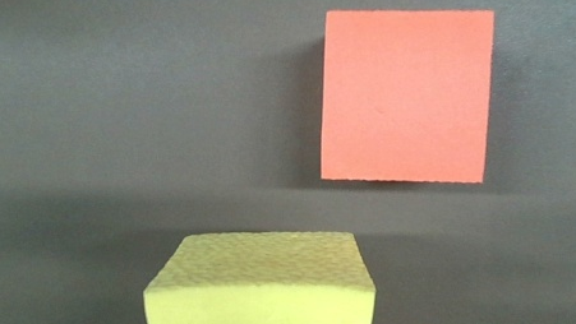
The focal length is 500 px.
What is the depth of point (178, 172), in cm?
25.1
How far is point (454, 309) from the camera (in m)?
0.243
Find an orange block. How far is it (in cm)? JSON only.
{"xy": [406, 96], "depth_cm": 18.0}
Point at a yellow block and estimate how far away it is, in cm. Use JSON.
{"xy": [261, 305], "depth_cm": 11.8}
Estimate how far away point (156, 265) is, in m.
0.256
